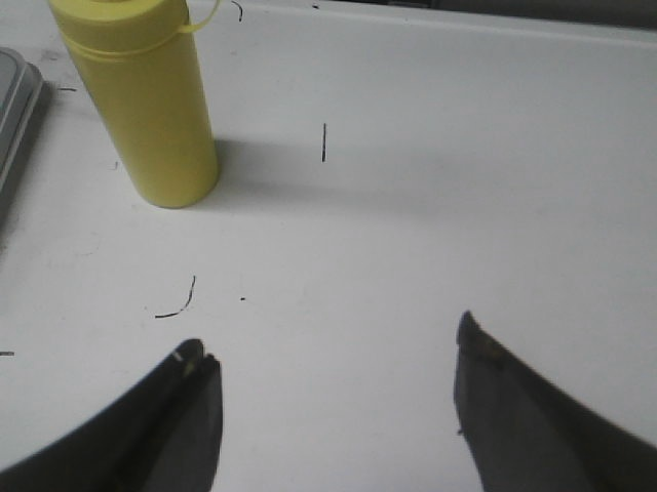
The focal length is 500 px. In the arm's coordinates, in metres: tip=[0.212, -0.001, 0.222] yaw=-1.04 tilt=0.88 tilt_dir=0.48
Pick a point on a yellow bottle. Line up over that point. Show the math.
Yellow bottle: at (130, 46)
Spot straight below the gripper: (318, 465)
Error right in the image ≈ -0.089 m
Error up in the image ≈ 0.164 m
Image right, in the arm's axes = (cos(yaw), sin(yaw)) = (cos(-1.04), sin(-1.04)) = (0.506, -0.862)
Image up, in the arm's axes = (-sin(yaw), cos(yaw)) = (0.862, 0.506)
Move = error right × image right + error up × image up = -0.089 × (0.506, -0.862) + 0.164 × (0.862, 0.506) = (0.096, 0.160) m
Target = tip + move = (0.212, -0.001) + (0.096, 0.160) = (0.308, 0.159) m
Distance to move = √(0.096² + 0.160²) = 0.187 m
Already lined up (within 0.02 m)? 0.187 ≥ 0.02, so no
